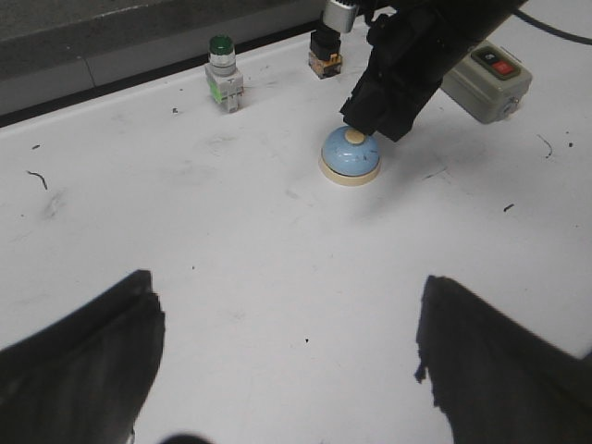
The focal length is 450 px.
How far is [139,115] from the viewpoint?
507 millimetres

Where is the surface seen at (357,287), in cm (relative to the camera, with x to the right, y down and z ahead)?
(5.3, 7.5, 39.8)

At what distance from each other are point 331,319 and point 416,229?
126 mm

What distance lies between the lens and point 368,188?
46.4 cm

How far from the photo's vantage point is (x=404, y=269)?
0.41 m

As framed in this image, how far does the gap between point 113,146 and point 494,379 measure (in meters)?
0.47

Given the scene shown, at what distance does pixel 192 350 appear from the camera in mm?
359

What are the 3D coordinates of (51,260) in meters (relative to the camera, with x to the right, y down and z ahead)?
(-0.214, 0.051, 0.399)

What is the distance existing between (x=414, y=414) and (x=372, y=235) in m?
0.16

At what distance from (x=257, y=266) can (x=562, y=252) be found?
0.939ft

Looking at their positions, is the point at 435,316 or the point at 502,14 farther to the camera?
the point at 502,14

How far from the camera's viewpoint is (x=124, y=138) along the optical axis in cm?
48.6

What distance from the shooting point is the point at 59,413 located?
0.07 meters

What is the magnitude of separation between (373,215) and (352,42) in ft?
0.92

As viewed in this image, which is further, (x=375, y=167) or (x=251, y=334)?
(x=375, y=167)

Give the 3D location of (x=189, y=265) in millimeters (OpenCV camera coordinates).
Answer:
(-95, 57, 402)

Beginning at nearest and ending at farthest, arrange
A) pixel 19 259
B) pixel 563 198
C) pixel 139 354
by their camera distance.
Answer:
pixel 139 354
pixel 19 259
pixel 563 198

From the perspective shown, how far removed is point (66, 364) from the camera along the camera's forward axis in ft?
0.24

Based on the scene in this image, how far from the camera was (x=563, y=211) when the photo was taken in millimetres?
458

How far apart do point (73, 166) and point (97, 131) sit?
0.05 metres

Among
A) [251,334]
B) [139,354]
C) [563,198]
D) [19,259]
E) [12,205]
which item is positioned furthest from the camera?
[563,198]

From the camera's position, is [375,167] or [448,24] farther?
[375,167]

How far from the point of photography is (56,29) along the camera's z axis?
17.24 inches
